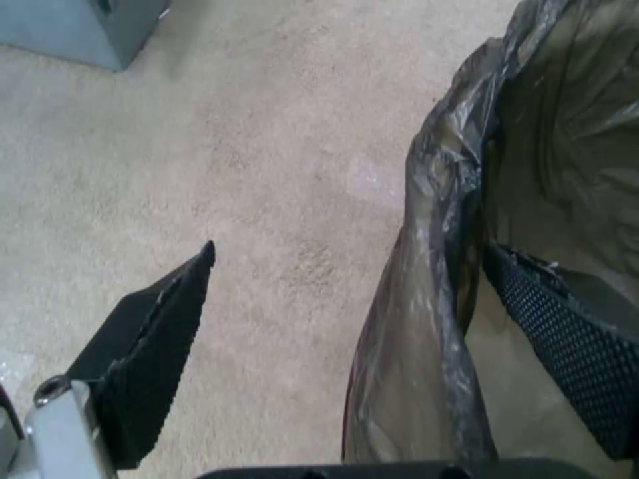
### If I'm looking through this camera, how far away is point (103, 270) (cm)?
38.9cm.

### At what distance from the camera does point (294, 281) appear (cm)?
38.2cm.

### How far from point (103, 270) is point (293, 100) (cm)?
30.5cm.

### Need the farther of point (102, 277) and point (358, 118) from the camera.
Point (358, 118).

